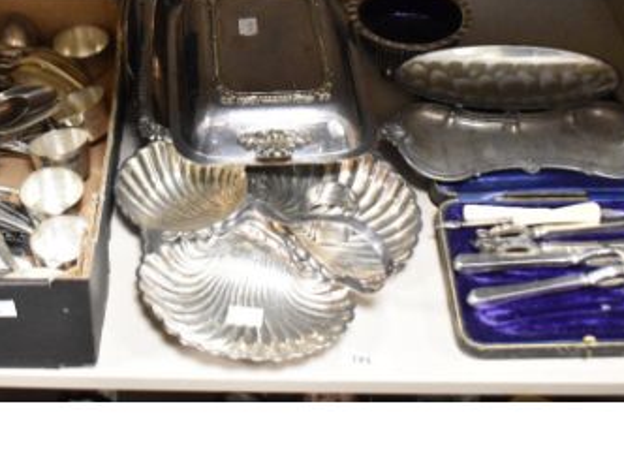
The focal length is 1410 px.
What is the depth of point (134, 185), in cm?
140.4
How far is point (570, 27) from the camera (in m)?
1.618
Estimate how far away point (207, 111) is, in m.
1.364
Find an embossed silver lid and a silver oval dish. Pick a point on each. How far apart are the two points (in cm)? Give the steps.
Embossed silver lid: pixel (264, 74), depth ~ 138.9 cm
Silver oval dish: pixel (508, 78), depth ~ 148.4 cm
Difference across the image ~ 26.2 cm
Depth difference = 148.4 - 138.9 = 9.5 cm
Straight-line distance = sqrt(difference across the image**2 + depth difference**2) = sqrt(26.2**2 + 9.5**2) = 27.9 cm
